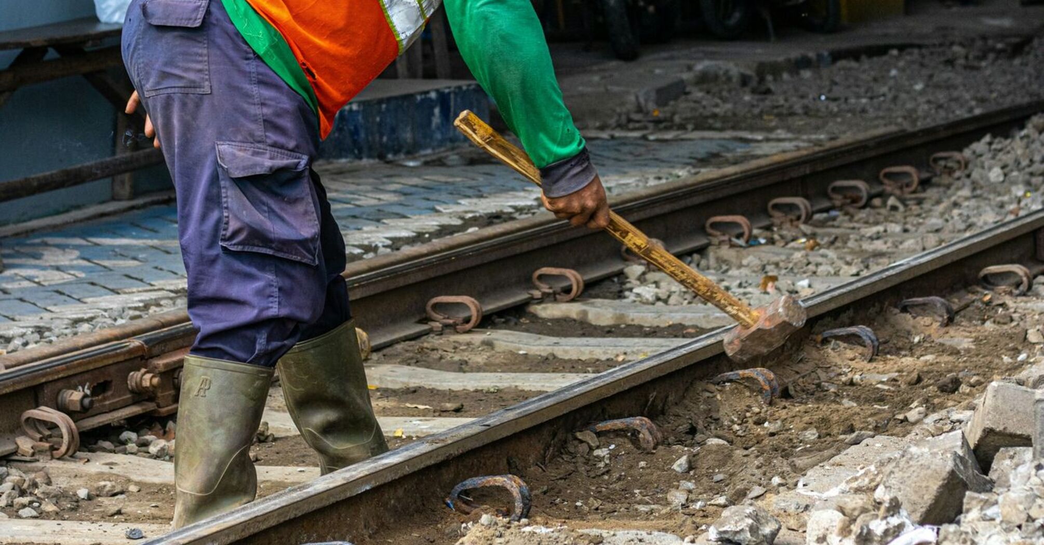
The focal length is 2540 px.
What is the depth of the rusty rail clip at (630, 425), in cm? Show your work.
Endpoints: (593, 424), (657, 446)
Real size: about 19.0 cm
Apparent size = sqrt((657 - 593)^2 + (446 - 424)^2) = 68 px
Distance from the camera = focal length * real size / apparent size = 2540 * 19.0 / 68 = 709.7 cm
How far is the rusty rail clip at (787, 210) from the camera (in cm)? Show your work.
Endpoints: (767, 211), (812, 209)
Real size: about 24.5 cm
Apparent size = sqrt((812 - 767)^2 + (211 - 209)^2) = 45 px
Distance from the camera = focal length * real size / apparent size = 2540 * 24.5 / 45 = 1382.9 cm
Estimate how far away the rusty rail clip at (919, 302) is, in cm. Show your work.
Endpoints: (902, 300), (953, 320)
Real size: about 20.8 cm
Apparent size = sqrt((953 - 902)^2 + (320 - 300)^2) = 55 px
Distance from the camera = focal length * real size / apparent size = 2540 * 20.8 / 55 = 960.6 cm
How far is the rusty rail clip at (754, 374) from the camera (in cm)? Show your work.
Endpoints: (718, 374), (778, 397)
Real size: about 19.7 cm
Apparent size = sqrt((778 - 718)^2 + (397 - 374)^2) = 64 px
Distance from the camera = focal length * real size / apparent size = 2540 * 19.7 / 64 = 781.8 cm
